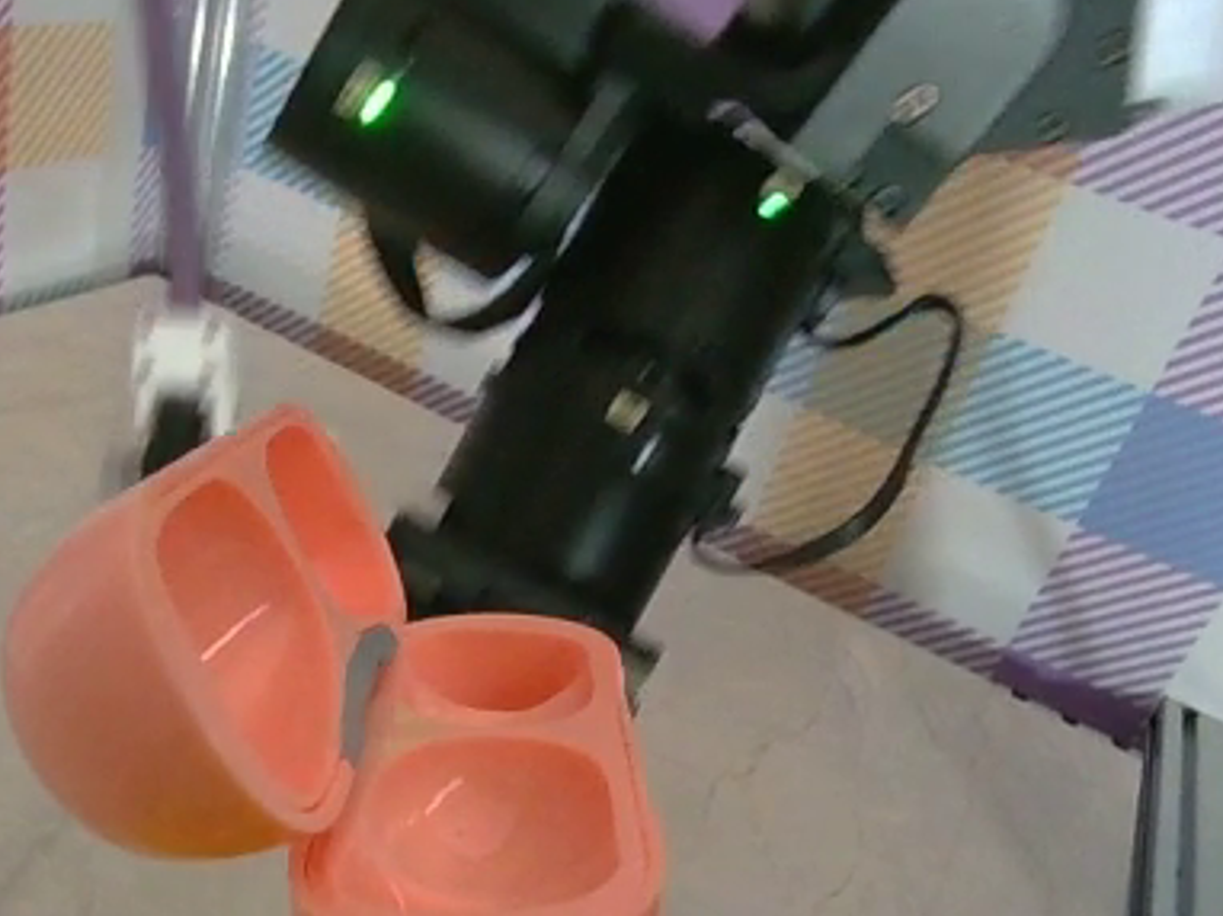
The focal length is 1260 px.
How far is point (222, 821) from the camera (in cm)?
6.9
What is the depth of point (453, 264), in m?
0.274
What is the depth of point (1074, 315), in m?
0.694
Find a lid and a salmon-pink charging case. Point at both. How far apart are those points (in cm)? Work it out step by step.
Lid: pixel (142, 619), depth ≈ 6.2 cm
Salmon-pink charging case: pixel (289, 699), depth ≈ 7.9 cm
Difference across the image ≈ 0.8 cm
Depth difference = 7.9 − 6.2 = 1.7 cm
Straight-line distance = √(difference across the image² + depth difference²) = √(0.8² + 1.7²) = 1.9 cm
